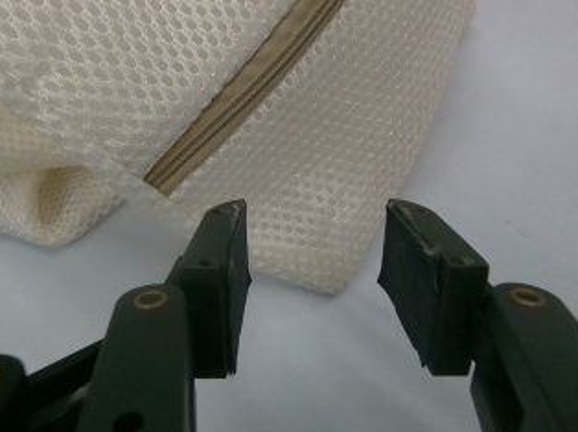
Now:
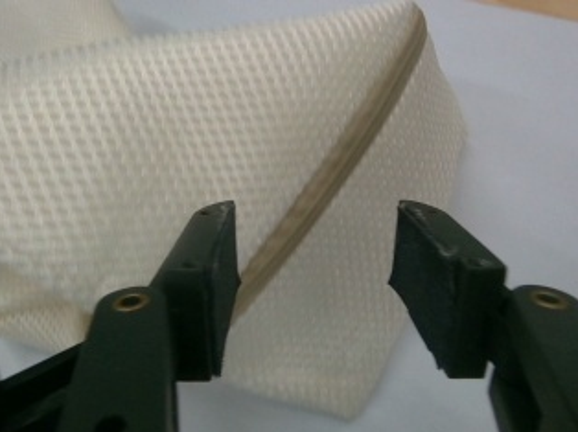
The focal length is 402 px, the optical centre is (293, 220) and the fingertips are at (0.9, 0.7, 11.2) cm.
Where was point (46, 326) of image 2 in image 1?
out of view
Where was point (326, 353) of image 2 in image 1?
[309, 216]
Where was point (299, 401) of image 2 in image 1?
[275, 270]
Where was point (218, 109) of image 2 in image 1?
out of view
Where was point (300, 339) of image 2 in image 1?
[280, 196]
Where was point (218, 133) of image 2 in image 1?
out of view
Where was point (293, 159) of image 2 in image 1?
out of view
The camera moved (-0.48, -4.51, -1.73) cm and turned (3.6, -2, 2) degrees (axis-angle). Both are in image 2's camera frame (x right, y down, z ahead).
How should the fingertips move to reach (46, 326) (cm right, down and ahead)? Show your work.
Match in image 1: out of view, so can't triangulate
Estimated depth: about 19.6 cm
Right of the camera: about -12.2 cm
Down from the camera: about 5.2 cm
From the fingertips = (right, down, depth) - fingertips = (-12.2, 5.2, 19.6) - (0.9, 0.7, 11.2) = (-13.1, 4.5, 8.4) cm
Would closing now pinch that exact spot? no
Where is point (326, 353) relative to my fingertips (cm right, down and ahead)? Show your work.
Match in image 1: (309, 216)
Lens distortion: small
With the camera's turn undone = (309, 216) rotated by (-3.6, 2, -2) degrees = (323, 240)
Disparity in y = 240 - 353 = -113 px
Pixels from centre = 240 - 220 = 20 px
Depth = (focal length * move down - pixels from centre * move ahead) / disparity = (402 * (-4.51) - 20 * (-1.73)) / (-113) = (-1813.02 - (-34.6)) / (-113) = -1778.42 / (-113) = 15.7 cm
Right of the camera = (x - centre x) * depth / focal length = (326 - 293) * 15.7 / 402 = 1.3 cm
Down from the camera = (y - centre y) * depth / focal length = (353 - 220) * 15.7 / 402 = 5.2 cm
From the fingertips = (right, down, depth) - fingertips = (1.3, 5.2, 15.7) - (0.9, 0.7, 11.2) = (0.4, 4.5, 4.5) cm
Would closing now pinch that exact spot? no
